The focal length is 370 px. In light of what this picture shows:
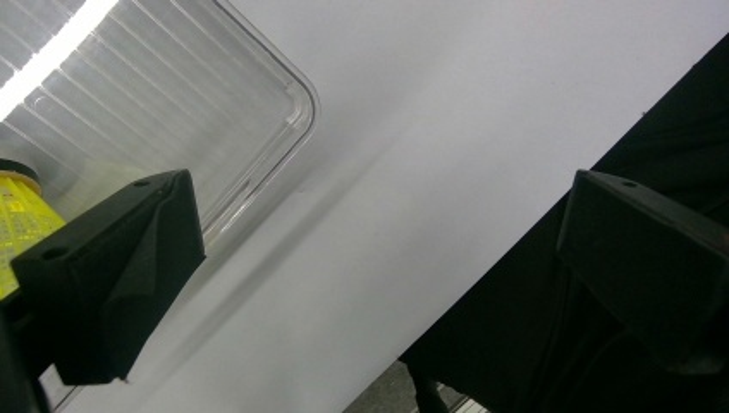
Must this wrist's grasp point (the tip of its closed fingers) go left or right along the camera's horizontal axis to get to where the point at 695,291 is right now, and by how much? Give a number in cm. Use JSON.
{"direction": "right", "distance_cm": 5.0}

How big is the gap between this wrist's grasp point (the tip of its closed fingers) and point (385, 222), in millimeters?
92

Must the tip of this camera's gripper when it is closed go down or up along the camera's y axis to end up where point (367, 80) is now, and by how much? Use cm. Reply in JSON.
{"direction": "up", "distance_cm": 5.5}

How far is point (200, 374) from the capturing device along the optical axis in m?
0.20

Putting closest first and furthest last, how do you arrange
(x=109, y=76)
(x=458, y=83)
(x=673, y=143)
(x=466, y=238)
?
(x=109, y=76)
(x=458, y=83)
(x=466, y=238)
(x=673, y=143)

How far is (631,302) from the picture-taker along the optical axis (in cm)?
7.4

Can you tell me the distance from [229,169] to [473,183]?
125 mm

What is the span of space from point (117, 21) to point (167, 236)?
0.408ft

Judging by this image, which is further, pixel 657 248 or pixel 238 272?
pixel 238 272

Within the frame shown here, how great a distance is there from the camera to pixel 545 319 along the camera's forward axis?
311mm

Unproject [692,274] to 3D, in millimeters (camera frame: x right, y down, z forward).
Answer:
(54, 11, 61)

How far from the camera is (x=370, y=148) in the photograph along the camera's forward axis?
18.6 cm

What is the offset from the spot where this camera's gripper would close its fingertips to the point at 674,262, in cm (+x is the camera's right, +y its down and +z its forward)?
(4.9, 1.4, -4.4)

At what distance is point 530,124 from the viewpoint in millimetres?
199

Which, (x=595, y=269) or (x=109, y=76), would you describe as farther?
(x=109, y=76)

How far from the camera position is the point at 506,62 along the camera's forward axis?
187mm

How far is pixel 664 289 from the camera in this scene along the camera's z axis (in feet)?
0.22

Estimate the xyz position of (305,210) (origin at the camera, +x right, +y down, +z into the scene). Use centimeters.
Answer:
(-3.0, 0.2, 18.8)

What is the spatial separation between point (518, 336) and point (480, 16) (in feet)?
0.83

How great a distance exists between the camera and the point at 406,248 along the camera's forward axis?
0.20m

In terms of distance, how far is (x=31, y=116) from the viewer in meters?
0.15

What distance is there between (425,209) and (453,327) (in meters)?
0.15

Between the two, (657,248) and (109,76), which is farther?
(109,76)

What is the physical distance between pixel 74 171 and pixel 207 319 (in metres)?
0.09

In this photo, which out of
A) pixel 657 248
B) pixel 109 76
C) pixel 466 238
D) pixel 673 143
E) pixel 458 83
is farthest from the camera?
pixel 673 143

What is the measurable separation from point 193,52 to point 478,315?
269 millimetres

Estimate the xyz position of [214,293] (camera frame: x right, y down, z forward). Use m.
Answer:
(-0.077, 0.044, 0.190)
